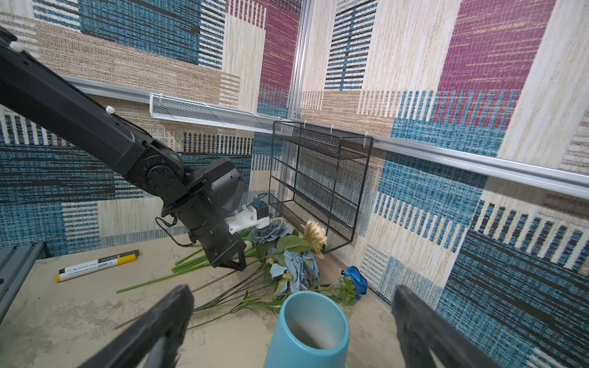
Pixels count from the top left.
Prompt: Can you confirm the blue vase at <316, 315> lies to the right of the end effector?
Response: yes

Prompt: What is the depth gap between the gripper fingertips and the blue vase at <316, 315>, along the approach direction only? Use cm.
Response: 8.9

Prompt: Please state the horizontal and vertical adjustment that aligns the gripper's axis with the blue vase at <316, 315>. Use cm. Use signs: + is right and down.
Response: (3.1, 15.3)

